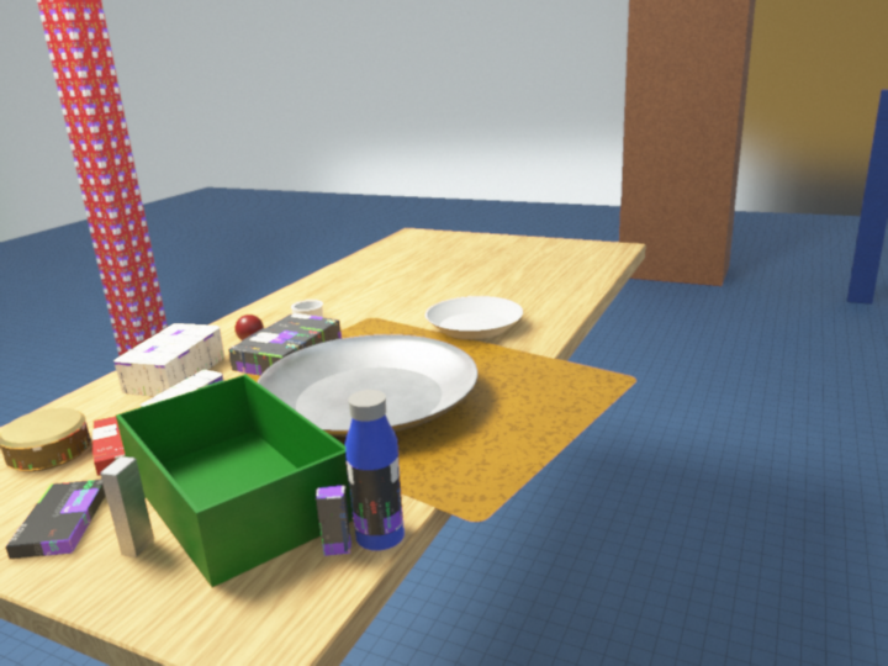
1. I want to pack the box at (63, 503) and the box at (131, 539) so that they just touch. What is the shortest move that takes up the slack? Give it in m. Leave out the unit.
0.045
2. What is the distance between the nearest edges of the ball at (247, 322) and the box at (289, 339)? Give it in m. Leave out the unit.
0.020
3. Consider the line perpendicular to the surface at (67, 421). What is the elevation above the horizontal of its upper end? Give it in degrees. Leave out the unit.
89
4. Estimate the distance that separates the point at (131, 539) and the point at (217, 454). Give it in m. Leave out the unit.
0.164
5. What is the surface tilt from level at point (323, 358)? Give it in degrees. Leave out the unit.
33
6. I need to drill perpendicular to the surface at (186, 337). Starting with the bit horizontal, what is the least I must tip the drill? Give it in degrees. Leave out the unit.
90
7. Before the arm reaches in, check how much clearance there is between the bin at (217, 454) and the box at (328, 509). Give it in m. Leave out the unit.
0.012
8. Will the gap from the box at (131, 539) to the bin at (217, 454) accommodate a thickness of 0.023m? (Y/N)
N
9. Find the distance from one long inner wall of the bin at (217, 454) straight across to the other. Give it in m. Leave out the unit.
0.130
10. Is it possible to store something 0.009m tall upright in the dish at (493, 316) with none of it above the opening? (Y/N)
Y
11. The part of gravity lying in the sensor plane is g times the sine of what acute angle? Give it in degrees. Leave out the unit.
68
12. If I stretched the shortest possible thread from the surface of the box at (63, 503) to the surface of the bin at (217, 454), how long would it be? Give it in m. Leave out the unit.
0.023
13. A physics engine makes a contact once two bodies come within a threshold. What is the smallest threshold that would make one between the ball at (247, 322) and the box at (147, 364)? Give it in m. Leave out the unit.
0.038
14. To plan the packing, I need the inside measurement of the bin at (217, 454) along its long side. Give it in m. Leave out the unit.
0.211
